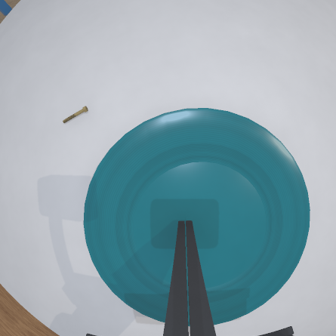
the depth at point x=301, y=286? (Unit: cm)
roughly 15.2 cm
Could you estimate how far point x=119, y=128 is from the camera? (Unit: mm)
roughly 180 mm
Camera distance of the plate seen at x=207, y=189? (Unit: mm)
roughly 166 mm
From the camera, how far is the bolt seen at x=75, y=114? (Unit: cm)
roughly 18.1 cm
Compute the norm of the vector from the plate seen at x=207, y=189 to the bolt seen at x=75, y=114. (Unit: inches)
roughly 6.3 in
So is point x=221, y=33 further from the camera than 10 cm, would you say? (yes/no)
yes
